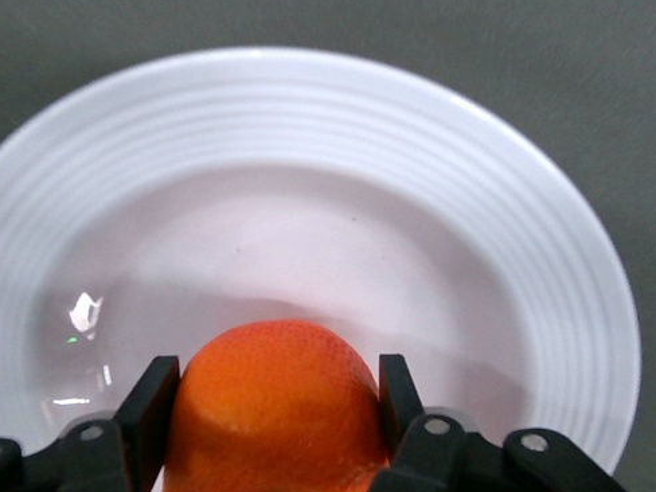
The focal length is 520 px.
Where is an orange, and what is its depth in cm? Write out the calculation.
Position in the image: (268, 413)
Edge pixels: (172, 420), (378, 420)
Apparent span = 378 − 172 = 206 px
Real span ≈ 5.3 cm
Depth = focal length × real span / apparent span = 520 × 5.3 / 206 = 13.4 cm
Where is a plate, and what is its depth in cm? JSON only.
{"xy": [282, 145], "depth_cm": 14.8}
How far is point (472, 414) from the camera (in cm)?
18.1
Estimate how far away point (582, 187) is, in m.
0.171
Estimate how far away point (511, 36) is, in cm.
15.7
